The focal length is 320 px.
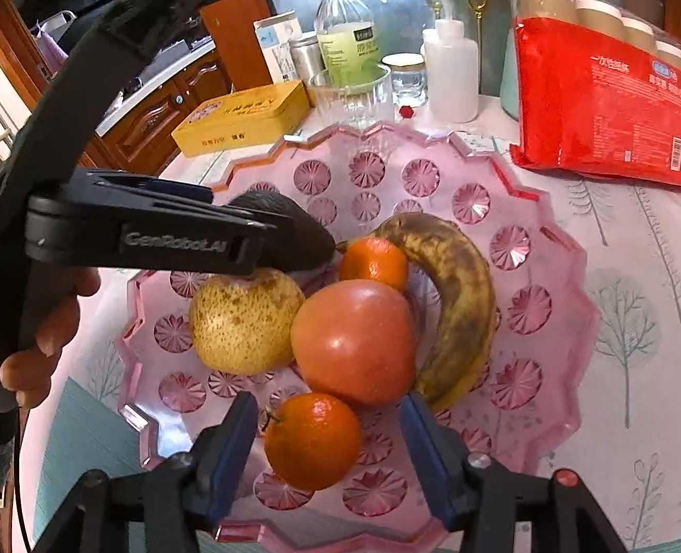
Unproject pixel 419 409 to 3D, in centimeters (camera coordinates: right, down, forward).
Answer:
(2.8, 4.5, 10.0)

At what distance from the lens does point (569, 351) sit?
0.374 feet

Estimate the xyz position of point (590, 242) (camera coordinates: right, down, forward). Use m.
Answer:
(0.217, -0.037, 0.213)

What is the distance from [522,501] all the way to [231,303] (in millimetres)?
151

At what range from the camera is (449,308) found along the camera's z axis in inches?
6.22

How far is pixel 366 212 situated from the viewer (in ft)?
0.800

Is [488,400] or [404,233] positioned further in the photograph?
[404,233]

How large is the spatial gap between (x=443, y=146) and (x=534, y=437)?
0.193m

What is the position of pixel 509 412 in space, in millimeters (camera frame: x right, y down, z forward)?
(77, 59, 120)

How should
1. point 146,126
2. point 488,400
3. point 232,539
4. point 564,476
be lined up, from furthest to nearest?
point 146,126 > point 488,400 > point 232,539 > point 564,476

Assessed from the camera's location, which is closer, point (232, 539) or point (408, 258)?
point (232, 539)

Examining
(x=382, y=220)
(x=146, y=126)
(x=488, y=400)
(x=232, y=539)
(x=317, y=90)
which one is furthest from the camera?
(x=146, y=126)

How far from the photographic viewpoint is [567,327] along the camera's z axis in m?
0.122

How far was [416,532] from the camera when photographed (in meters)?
0.085

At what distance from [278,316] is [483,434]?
0.116 meters

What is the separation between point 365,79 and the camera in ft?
1.120

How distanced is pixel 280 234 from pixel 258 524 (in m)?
0.150

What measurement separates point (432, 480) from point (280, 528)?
0.071 metres

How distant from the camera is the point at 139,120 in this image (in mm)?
971

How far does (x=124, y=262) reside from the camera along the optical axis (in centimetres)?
7.9

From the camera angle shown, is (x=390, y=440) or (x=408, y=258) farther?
(x=408, y=258)

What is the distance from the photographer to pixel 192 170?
39.4 centimetres

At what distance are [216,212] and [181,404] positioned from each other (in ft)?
0.369
